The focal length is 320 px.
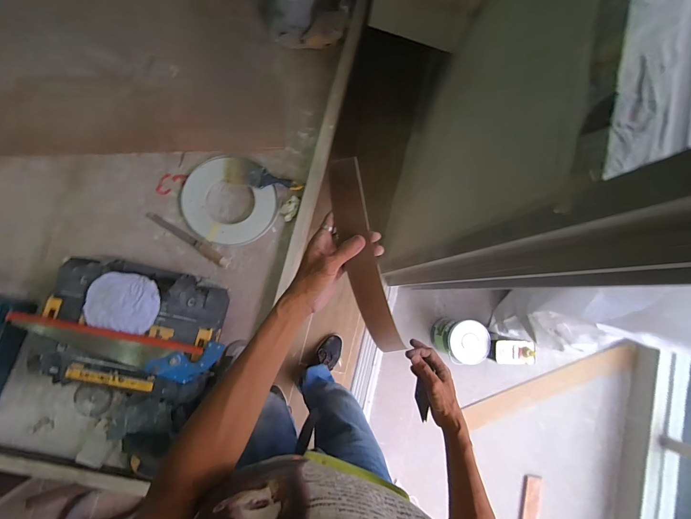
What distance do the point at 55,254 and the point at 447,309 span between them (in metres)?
1.460

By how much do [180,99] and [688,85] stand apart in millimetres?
1165

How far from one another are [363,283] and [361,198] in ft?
0.384

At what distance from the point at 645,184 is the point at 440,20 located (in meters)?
1.143

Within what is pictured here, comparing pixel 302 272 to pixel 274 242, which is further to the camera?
pixel 274 242

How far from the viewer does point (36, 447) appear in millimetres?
873

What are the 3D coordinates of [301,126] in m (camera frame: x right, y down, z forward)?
(-0.148, -0.446, 1.056)

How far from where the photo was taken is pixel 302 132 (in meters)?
1.057

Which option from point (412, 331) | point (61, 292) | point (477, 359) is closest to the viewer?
point (61, 292)

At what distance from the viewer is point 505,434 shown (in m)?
1.682

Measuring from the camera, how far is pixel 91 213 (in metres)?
0.951

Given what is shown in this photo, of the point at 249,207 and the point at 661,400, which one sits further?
the point at 661,400

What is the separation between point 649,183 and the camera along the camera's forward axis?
0.314 m

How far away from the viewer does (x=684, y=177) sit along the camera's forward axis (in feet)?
0.928

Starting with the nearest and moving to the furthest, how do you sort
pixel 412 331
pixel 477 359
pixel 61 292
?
pixel 61 292, pixel 477 359, pixel 412 331

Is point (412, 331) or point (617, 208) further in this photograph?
point (412, 331)

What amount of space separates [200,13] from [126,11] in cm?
23.6

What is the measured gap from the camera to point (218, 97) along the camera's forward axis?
103.8cm

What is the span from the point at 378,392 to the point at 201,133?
51.25 inches

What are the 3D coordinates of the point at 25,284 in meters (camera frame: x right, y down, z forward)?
(-0.915, 0.070, 0.900)

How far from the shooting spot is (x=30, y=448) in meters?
0.870

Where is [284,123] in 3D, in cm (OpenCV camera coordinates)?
(-20.5, -45.6, 105.7)

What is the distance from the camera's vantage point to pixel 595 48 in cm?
43.6
